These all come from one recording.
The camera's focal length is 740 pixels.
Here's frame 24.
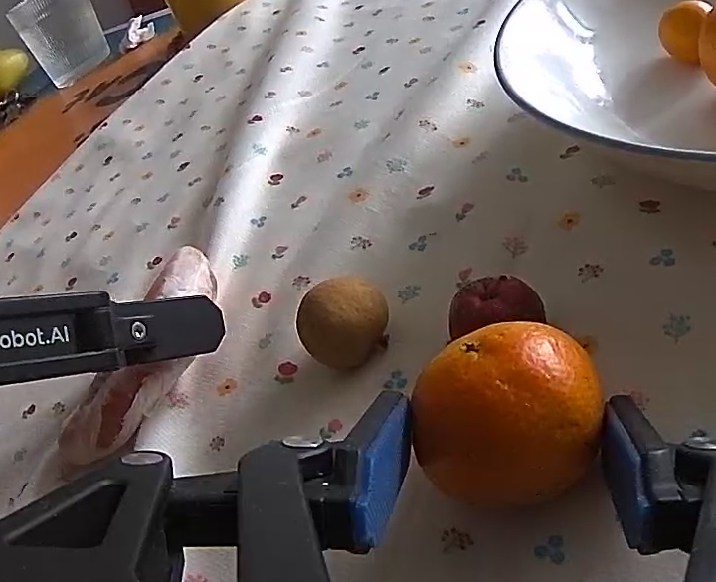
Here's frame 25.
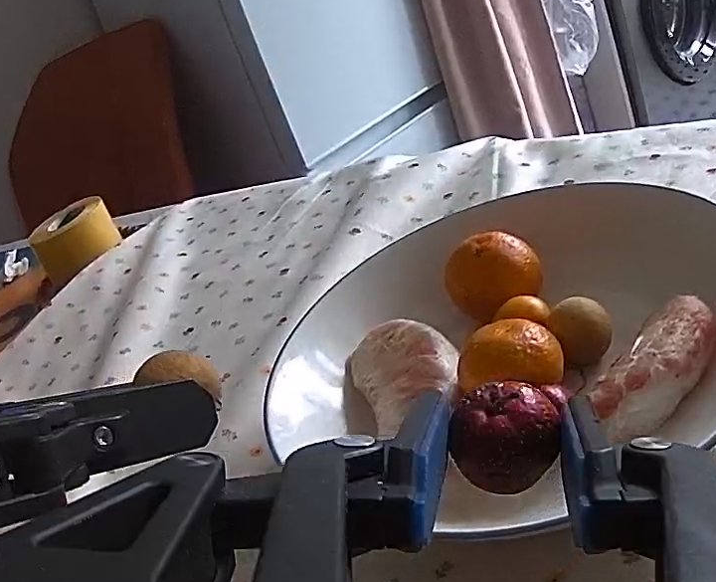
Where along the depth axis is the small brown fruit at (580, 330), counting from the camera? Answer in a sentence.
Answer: The depth at the small brown fruit at (580, 330) is 27.8 centimetres.
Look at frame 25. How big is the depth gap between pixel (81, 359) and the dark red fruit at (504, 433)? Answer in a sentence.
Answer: Pixel (81, 359) sits deeper in the scene than the dark red fruit at (504, 433), by 36.2 centimetres.
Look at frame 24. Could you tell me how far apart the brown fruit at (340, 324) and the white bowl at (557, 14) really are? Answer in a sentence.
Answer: The direct distance between the brown fruit at (340, 324) and the white bowl at (557, 14) works out to 15.5 centimetres.
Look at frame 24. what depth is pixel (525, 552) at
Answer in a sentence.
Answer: The depth at pixel (525, 552) is 15.3 centimetres.
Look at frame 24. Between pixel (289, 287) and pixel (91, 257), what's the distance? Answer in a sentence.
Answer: Taking depth into account, pixel (289, 287) and pixel (91, 257) are 14.2 centimetres apart.
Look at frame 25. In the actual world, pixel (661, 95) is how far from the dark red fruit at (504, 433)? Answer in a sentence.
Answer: The direct distance between pixel (661, 95) and the dark red fruit at (504, 433) works out to 176.0 centimetres.
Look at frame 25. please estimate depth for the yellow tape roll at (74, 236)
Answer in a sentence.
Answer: Measured from the camera, the yellow tape roll at (74, 236) is 61.1 centimetres away.
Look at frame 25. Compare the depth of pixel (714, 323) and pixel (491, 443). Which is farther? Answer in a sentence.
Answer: Depth comparison of pixel (714, 323) and pixel (491, 443): the farther is pixel (714, 323).
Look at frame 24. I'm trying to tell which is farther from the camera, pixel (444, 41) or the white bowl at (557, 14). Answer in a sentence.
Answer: For pixel (444, 41) versus the white bowl at (557, 14), the deeper object is pixel (444, 41).
